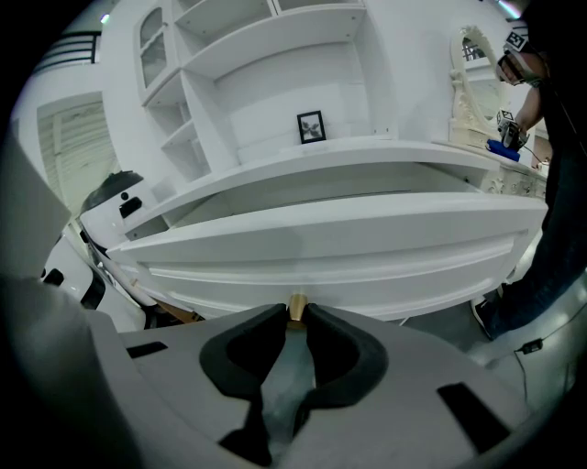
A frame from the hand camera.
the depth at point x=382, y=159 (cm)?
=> 12
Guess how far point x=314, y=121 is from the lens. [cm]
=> 55
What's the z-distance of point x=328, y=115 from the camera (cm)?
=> 54
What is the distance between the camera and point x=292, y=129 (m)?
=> 0.59
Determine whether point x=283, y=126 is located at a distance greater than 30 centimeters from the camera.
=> Yes.
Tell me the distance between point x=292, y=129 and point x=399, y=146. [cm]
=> 66
